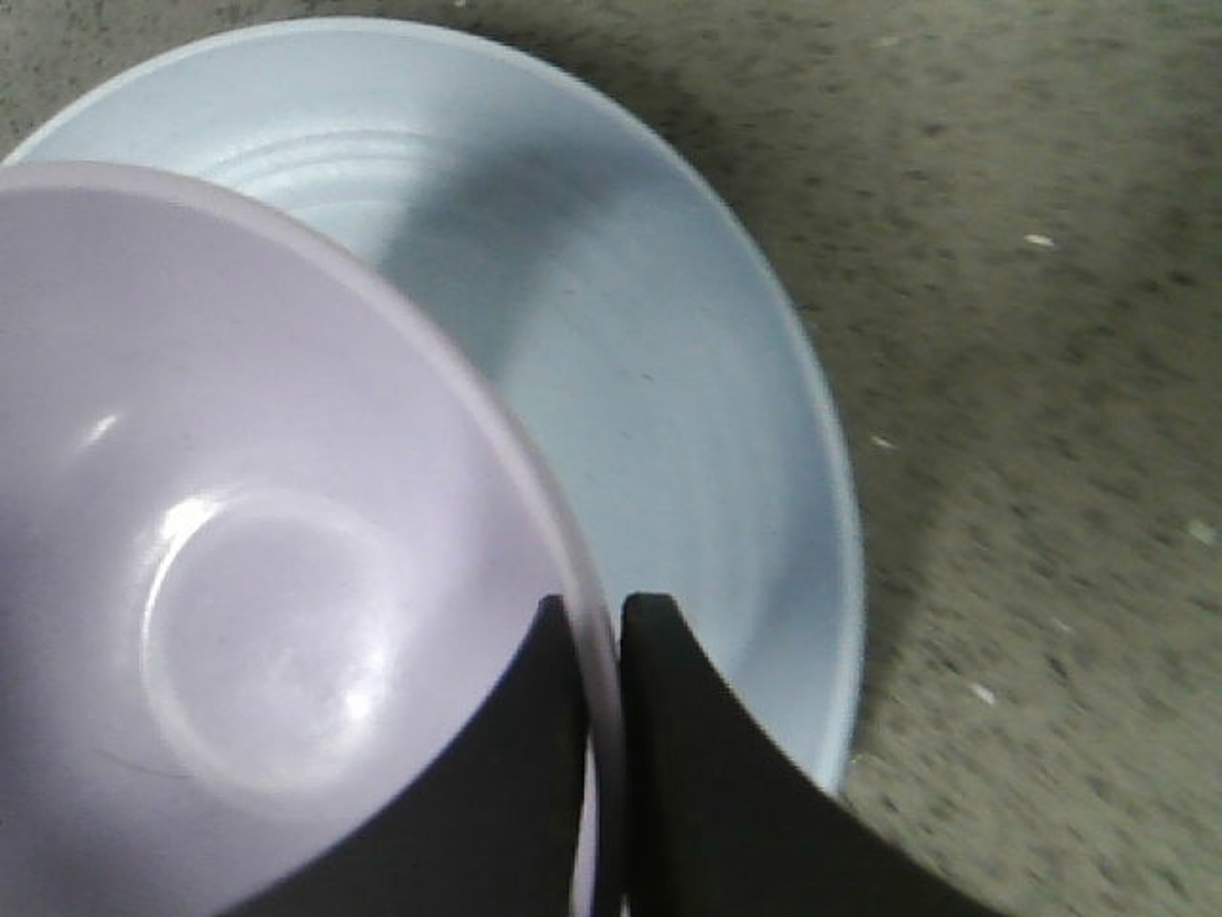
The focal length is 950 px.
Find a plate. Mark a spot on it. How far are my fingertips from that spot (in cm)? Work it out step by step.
Where the fingertips would meet: at (613, 660), depth ≈ 12.0 cm
Plate: at (527, 211), depth ≈ 20.2 cm
Ahead = object depth - fingertip depth = 20.2 - 12.0 = 8.2 cm
Right of the fingertips ≈ -1.8 cm
Down from the fingertips ≈ -7.5 cm
Total distance = √(ahead² + right² + down²) = √(8.2² + (-1.8)² + (-7.5)²) = 11.3 cm
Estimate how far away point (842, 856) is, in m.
0.066
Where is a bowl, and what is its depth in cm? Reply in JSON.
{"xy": [287, 539], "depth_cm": 15.8}
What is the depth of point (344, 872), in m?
0.063
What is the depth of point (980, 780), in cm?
18.3
